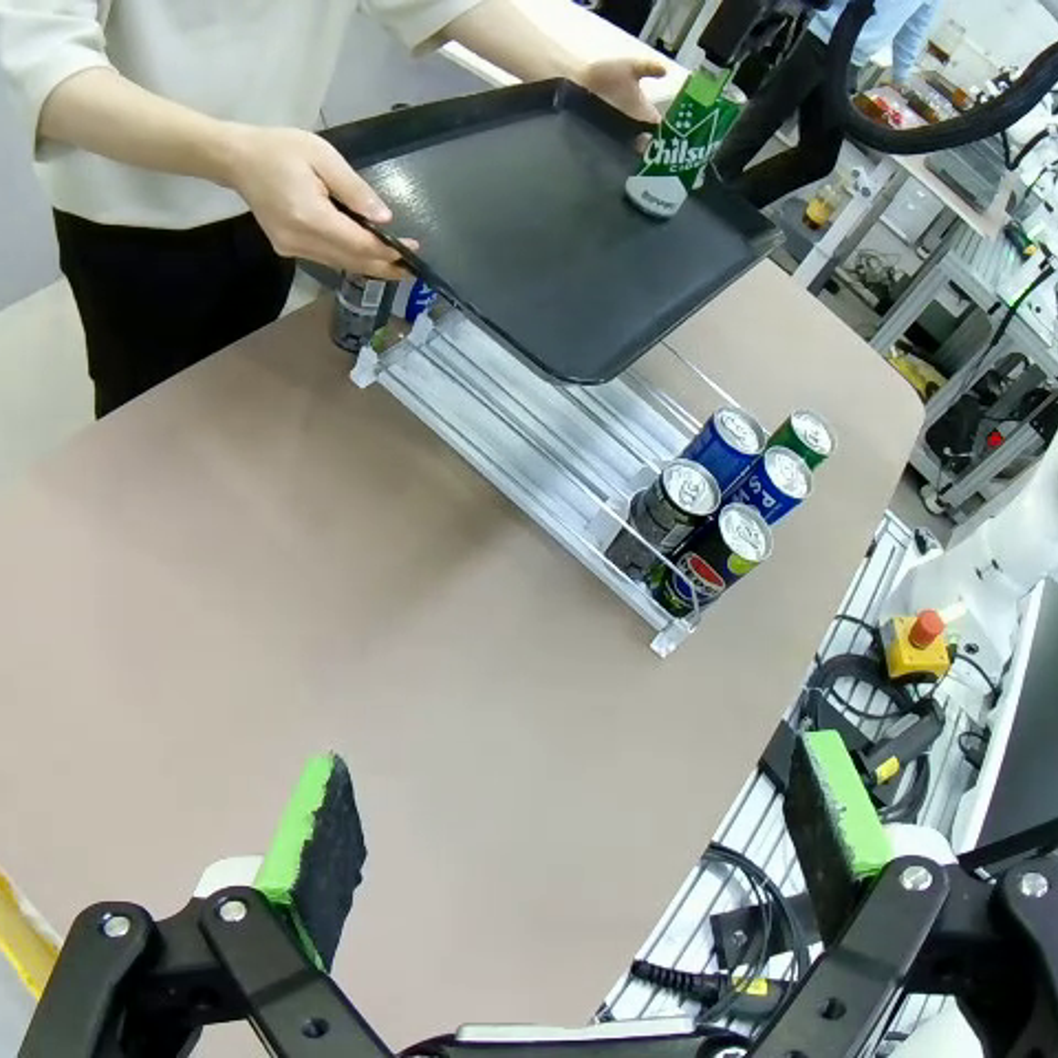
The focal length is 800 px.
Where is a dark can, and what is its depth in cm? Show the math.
Location: (679, 501)
Opposite edges: (638, 494), (684, 541)
Apparent size = √((684 - 638)² + (541 - 494)²) = 66 px
Actual size ≈ 5.3 cm
Depth = focal length · actual size / apparent size = 800 · 5.3 / 66 = 64.2 cm
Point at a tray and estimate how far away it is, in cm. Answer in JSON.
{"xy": [503, 177], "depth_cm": 63.9}
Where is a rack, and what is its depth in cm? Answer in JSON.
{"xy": [567, 450], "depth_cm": 75.1}
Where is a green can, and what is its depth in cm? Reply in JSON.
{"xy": [695, 126], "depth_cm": 57.1}
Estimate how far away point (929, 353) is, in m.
2.569
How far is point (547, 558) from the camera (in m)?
0.685
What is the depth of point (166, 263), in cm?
83.2
